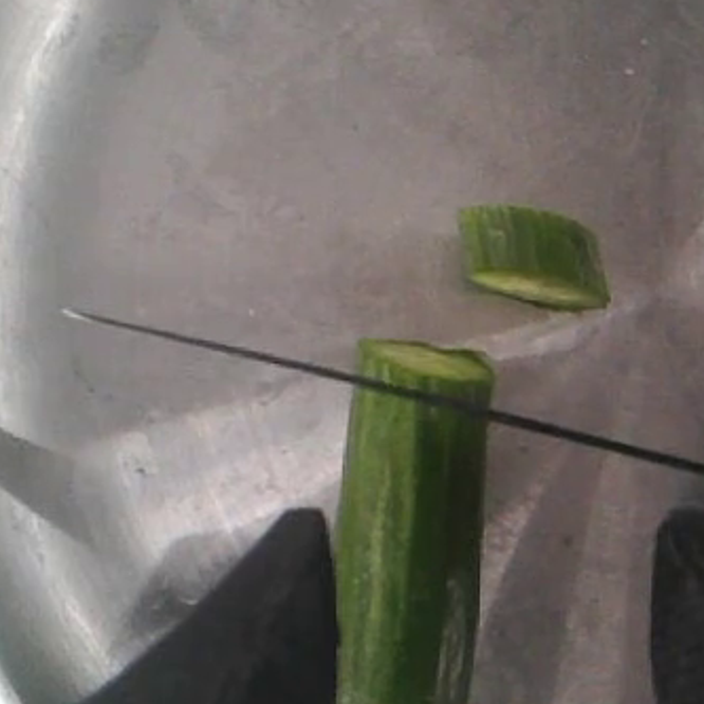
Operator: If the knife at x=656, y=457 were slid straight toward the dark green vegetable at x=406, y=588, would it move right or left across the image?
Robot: left
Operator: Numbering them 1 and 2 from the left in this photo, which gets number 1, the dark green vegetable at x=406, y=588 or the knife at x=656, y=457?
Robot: the dark green vegetable
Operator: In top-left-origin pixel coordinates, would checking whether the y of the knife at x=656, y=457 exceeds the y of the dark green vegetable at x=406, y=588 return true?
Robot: no
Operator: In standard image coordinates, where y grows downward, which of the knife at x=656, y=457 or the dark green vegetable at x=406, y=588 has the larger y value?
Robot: the dark green vegetable
